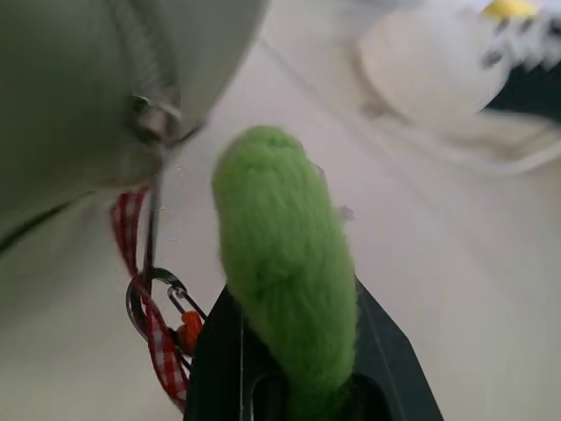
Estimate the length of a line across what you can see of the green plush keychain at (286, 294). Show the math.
Real span ≈ 1.9 cm
Opposite edges: (242, 309), (353, 272)
Span in the image = √((353 − 242)² + (309 − 272)²) = 117 px
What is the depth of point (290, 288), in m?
0.059
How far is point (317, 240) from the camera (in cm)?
6.0
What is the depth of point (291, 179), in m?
0.061
